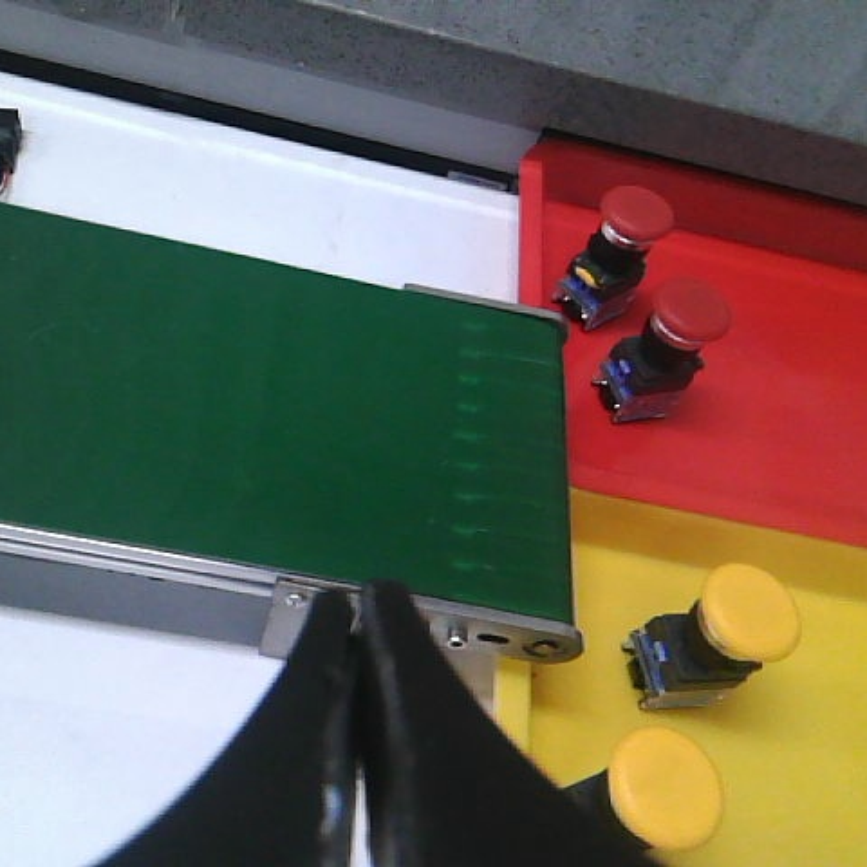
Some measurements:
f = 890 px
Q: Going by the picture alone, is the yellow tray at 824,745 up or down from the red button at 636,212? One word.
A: down
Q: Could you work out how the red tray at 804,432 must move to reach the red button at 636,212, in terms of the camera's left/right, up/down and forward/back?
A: left by 10.1 cm, up by 11.2 cm and back by 3.4 cm
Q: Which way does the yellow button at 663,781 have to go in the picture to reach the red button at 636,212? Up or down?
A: up
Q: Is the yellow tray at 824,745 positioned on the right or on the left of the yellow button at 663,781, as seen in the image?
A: right
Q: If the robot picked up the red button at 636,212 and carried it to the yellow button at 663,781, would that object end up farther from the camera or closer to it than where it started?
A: closer
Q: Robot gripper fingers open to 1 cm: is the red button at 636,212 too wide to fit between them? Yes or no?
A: yes
